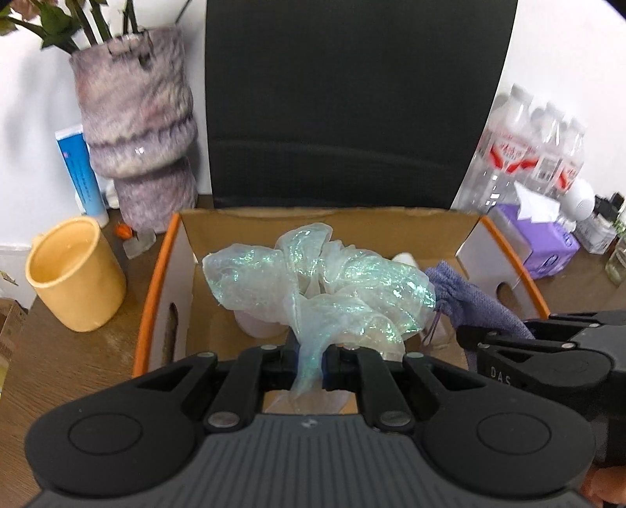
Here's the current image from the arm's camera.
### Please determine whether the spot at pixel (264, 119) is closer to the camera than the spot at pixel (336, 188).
yes

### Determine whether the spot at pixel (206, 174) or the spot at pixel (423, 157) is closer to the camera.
the spot at pixel (423, 157)

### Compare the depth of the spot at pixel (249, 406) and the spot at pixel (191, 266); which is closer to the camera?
the spot at pixel (249, 406)

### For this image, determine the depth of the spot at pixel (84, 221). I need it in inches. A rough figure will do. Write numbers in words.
nine inches

